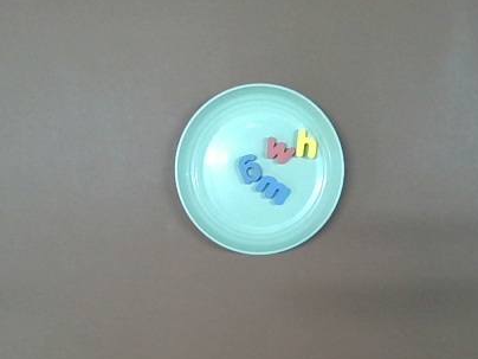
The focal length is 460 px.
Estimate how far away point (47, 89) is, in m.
0.558
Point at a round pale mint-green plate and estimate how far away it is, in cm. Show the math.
Pixel: (211, 199)
Opposite edges: (249, 84), (270, 253)
Size in the image = √((270 − 249)² + (253 − 84)²) = 170 px
Actual size ≈ 20.1 cm
Distance = focal length × actual size / size in the image = 460 × 20.1 / 170 = 54.4 cm
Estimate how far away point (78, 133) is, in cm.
56.5
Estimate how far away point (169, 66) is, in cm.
55.2
